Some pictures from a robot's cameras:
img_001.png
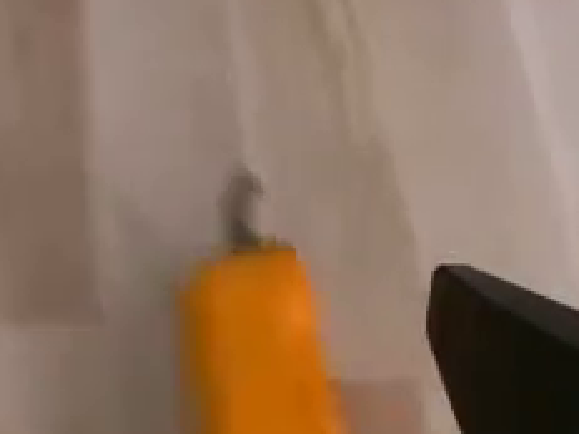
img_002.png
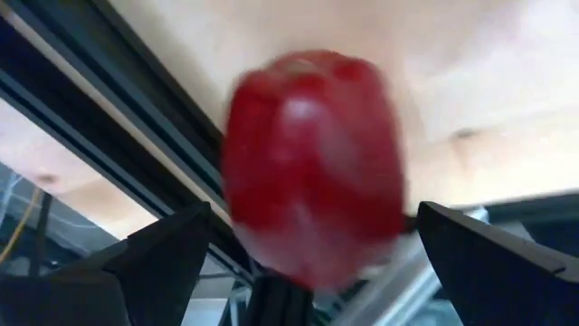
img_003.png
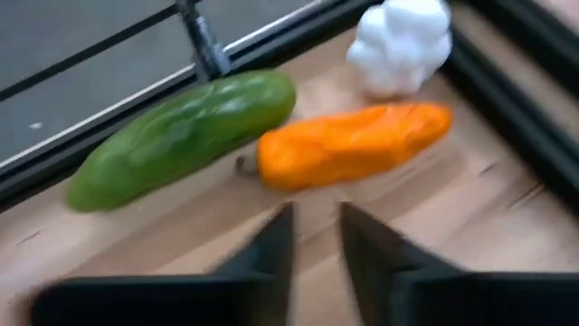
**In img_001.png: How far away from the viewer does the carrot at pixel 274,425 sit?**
Roughly 190 millimeters.

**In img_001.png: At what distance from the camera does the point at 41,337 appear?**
Roughly 208 millimeters.

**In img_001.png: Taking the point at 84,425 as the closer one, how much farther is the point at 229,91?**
Roughly 41 millimeters.

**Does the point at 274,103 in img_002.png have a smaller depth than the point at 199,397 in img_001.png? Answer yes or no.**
Yes.

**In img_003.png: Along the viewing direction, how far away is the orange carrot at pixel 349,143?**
Roughly 165 millimeters.

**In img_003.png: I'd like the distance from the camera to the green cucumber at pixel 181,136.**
Roughly 176 millimeters.

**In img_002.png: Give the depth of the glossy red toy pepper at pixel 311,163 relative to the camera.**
Roughly 83 millimeters.

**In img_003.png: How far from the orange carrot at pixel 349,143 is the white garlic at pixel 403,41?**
Roughly 68 millimeters.

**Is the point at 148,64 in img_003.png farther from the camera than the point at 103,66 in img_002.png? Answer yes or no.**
Yes.

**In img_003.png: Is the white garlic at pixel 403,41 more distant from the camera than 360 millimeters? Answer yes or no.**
No.

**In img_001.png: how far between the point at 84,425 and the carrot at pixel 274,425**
Roughly 50 millimeters.

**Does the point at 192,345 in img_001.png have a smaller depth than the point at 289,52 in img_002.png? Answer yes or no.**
No.

